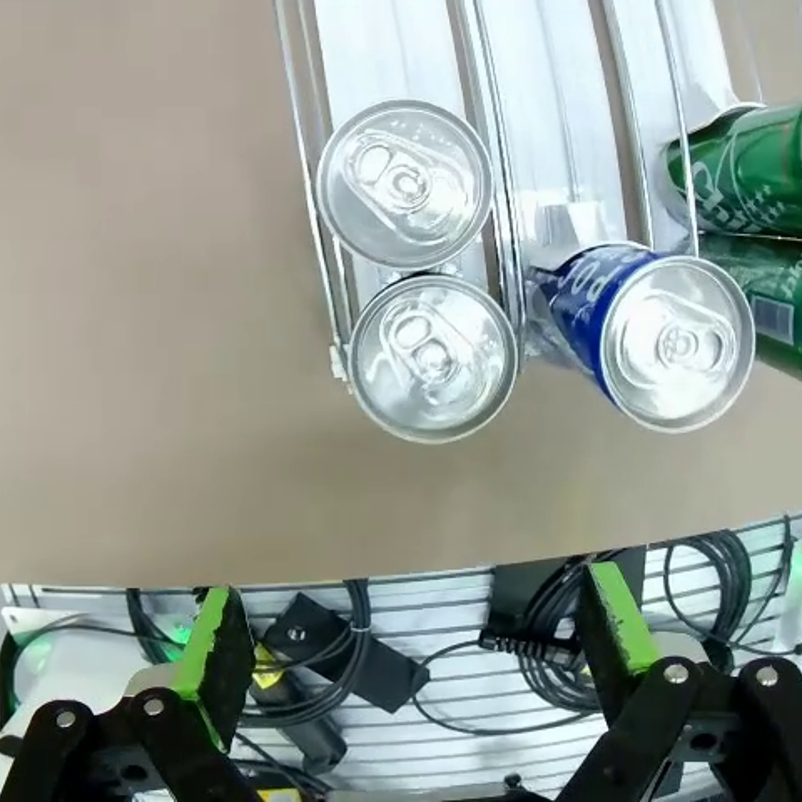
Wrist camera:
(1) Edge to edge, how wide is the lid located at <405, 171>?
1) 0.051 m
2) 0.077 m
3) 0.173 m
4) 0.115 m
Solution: 1) 0.051 m
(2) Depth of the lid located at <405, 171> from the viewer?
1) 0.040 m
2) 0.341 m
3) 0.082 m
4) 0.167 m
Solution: 4) 0.167 m
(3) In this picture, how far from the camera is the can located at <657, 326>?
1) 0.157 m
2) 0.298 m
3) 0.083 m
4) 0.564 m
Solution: 1) 0.157 m
